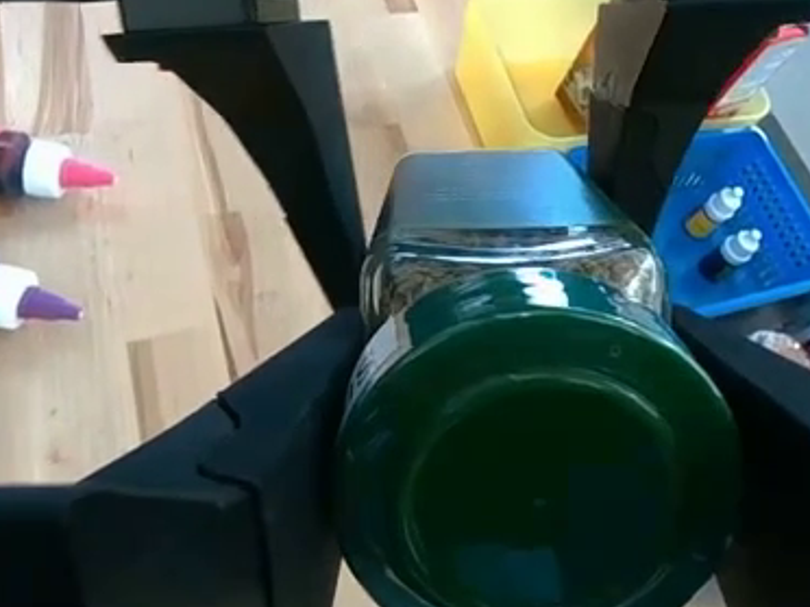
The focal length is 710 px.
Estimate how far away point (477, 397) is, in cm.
7.1
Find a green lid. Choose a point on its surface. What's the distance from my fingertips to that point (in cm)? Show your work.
Where the fingertips would meet: at (531, 345), depth ≈ 10.9 cm
Green lid: at (538, 453), depth ≈ 7.3 cm
Forward = object depth - fingertip depth = 7.3 - 10.9 = -3.6 cm
Right of the fingertips ≈ -0.3 cm
Down from the fingertips ≈ 0.5 cm
Distance = √(forward² + right² + down²) = √((-3.6)² + (-0.3)² + 0.5²) = 3.6 cm
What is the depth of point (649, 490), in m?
0.074
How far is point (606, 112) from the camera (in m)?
0.152
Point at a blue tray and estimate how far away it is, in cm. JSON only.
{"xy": [732, 159], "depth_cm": 47.4}
